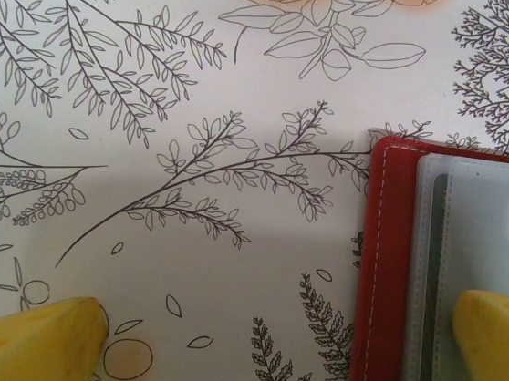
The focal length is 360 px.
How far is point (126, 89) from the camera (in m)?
0.101
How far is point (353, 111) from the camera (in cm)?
10.7
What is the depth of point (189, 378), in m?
0.096
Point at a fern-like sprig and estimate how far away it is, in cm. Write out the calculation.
Location: (334, 334)
Edges: (315, 337), (352, 328)
Size in the image = √((352 − 315)² + (337 − 328)²) = 38 px
True size ≈ 1.1 cm
Distance = focal length × true size / size in the image = 360 × 1.1 / 38 = 10.4 cm
